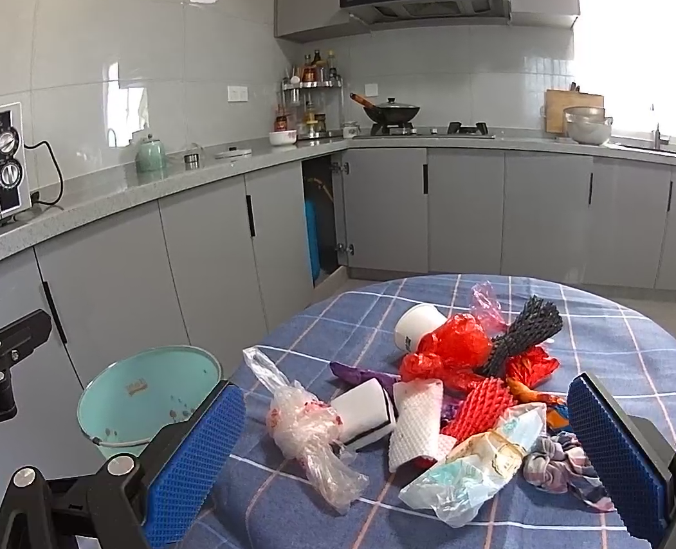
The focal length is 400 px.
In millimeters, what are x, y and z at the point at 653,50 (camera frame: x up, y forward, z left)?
(1380, 1530, -1835)

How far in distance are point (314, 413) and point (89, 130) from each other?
1506 mm

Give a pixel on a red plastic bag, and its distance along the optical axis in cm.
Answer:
[453, 346], 36.6 cm

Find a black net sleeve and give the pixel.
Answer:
(523, 333)

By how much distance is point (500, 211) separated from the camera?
5.937 feet

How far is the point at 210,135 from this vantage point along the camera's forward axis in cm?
189.0

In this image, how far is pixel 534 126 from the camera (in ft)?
6.749

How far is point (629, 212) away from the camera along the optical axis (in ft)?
4.978

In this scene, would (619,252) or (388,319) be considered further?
(619,252)

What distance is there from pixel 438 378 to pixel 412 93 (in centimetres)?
231.4

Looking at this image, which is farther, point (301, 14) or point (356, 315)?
point (301, 14)

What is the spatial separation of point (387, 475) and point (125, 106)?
1684 millimetres

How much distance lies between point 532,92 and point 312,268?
5.422ft

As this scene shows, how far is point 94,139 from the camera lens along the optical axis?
1.293 meters

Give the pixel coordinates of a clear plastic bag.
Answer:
(311,429)

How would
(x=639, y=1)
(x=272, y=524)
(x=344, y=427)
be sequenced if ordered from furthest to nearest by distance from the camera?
(x=639, y=1) > (x=344, y=427) > (x=272, y=524)

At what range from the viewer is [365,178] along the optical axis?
6.689 ft

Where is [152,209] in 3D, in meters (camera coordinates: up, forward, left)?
(0.170, 0.989, 0.509)

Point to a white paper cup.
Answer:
[417,330]

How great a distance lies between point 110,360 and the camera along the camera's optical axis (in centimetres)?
89.2

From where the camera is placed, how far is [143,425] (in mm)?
561
